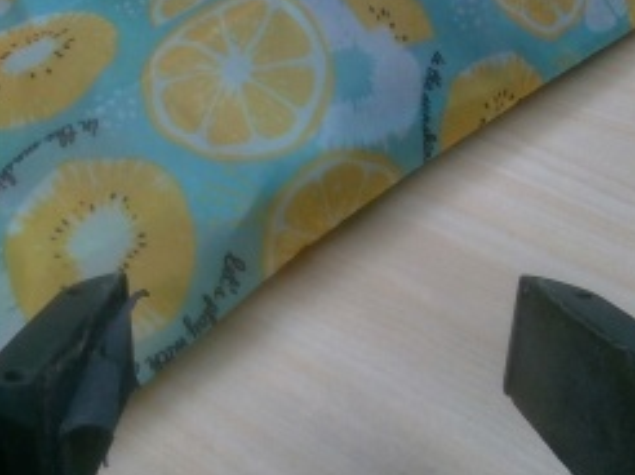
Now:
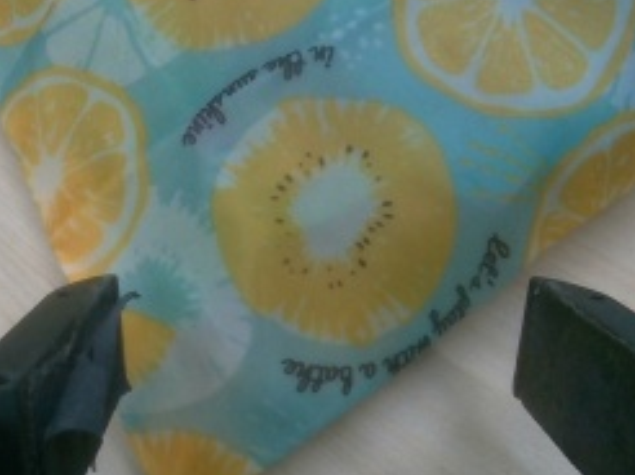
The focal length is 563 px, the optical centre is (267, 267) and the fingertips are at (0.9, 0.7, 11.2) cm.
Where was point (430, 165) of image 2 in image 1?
[175, 203]
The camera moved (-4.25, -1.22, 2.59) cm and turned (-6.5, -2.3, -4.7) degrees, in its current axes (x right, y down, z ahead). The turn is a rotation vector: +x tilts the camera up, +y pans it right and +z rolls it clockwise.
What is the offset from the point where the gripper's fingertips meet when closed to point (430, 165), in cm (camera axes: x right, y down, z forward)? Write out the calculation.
Same point in image 1: (175, 203)
Lens distortion: small
With the camera's turn undone = (175, 203) rotated by (6.5, 2.3, 4.7) degrees = (205, 131)
Parallax in x = 205 - 430 = -225 px
Pixels from centre = 205 - 267 = -62 px
Depth = (focal length * move right - pixels from centre * move ahead) / parallax = (563 * (-4.25) - (-62) * 2.59) / (-225) = (-2392.75 - (-160.58)) / (-225) = -2232.17 / (-225) = 9.9 cm
Right of the camera = (x - centre x) * depth / focal length = (430 - 267) * 9.9 / 563 = 2.9 cm
Down from the camera = (y - centre y) * depth / focal length = (165 - 267) * 9.9 / 563 = -1.8 cm
Offset = (right, down, depth) - fingertips = (2.9, -1.8, 9.9) - (0.9, 0.7, 11.2) = (2.0, -2.5, -1.3) cm
Is that point where the fingertips would close? no
